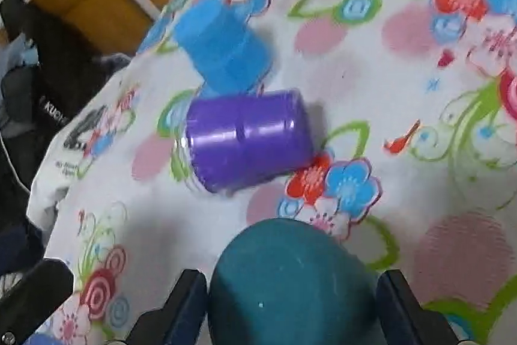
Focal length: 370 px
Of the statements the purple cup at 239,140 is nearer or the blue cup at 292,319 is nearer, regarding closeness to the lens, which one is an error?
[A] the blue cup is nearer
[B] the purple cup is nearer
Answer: B
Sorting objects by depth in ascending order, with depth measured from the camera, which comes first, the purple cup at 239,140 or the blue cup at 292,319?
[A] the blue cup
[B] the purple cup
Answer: A
